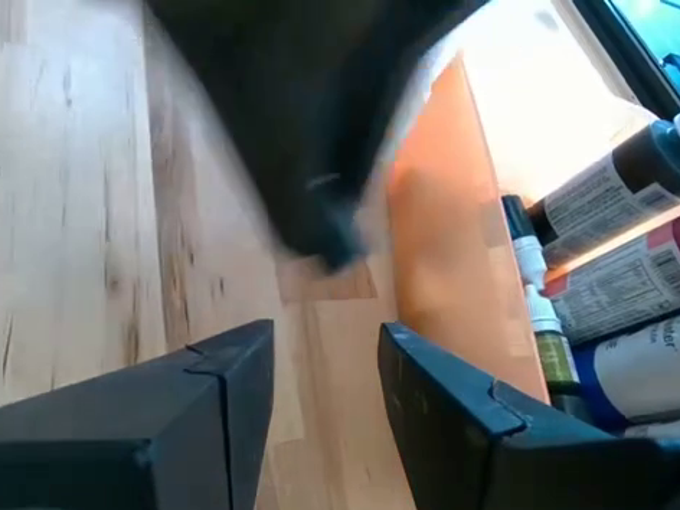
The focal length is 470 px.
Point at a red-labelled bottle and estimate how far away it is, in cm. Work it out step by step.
Pixel: (672, 268)
Endpoints: (640, 238), (661, 315)
Size in pixels = √((661 - 640)² + (315 - 238)²) = 80 px
Real size ≈ 2.8 cm
Distance from the camera = focal length × real size / size in pixels = 470 × 2.8 / 80 = 16.4 cm
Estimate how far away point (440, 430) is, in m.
0.07
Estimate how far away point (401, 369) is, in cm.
8.8
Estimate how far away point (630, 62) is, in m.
0.40
